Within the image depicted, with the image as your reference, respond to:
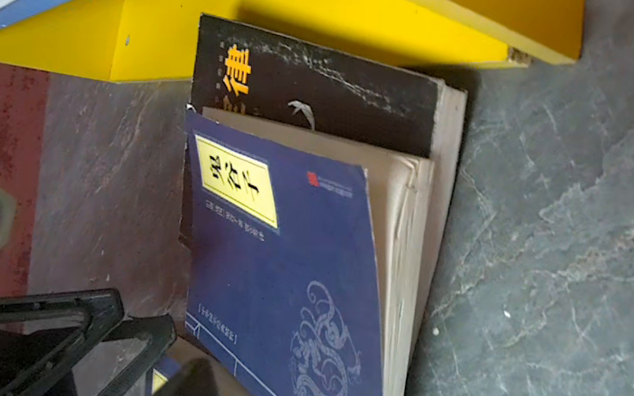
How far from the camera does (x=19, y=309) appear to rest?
28.7 cm

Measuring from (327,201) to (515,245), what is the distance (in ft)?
0.255

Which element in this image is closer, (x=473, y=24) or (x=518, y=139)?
(x=473, y=24)

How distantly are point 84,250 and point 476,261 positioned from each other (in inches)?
19.04

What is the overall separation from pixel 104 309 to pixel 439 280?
0.158 m

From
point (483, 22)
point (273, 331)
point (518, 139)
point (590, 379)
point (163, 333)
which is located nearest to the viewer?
point (483, 22)

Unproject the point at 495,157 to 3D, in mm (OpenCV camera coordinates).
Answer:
(75, -15, 214)

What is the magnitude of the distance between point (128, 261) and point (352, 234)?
34.4 cm

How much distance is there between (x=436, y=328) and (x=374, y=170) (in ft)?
0.244

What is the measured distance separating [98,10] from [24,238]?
36.9cm

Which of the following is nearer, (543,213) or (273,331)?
(543,213)

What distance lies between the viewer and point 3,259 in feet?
2.629

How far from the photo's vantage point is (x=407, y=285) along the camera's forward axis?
0.219 m

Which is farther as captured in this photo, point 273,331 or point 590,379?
point 273,331

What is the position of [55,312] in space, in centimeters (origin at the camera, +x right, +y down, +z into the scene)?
(-10.9, 4.3, 28.6)

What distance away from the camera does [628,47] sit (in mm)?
166

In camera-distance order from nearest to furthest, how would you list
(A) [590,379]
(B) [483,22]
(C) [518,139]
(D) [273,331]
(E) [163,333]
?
1. (B) [483,22]
2. (A) [590,379]
3. (C) [518,139]
4. (D) [273,331]
5. (E) [163,333]

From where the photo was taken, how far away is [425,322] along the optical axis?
24.3cm

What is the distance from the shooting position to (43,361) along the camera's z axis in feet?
0.939

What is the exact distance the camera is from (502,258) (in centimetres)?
21.0

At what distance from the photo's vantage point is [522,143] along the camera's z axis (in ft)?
0.665

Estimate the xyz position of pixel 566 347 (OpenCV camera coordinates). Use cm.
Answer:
(8.9, 5.0, 18.6)

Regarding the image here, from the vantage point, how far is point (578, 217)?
182mm
